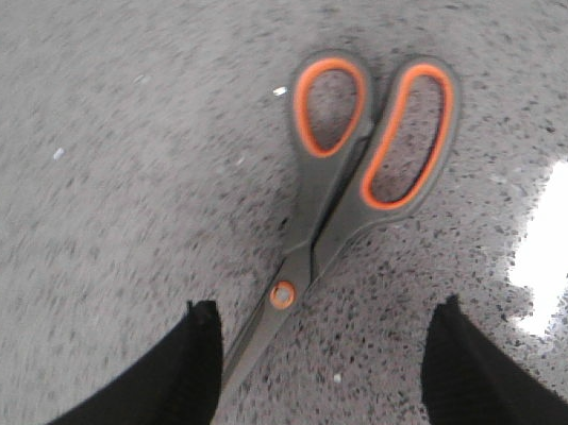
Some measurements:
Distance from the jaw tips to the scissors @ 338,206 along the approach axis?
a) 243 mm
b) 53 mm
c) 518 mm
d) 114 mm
d

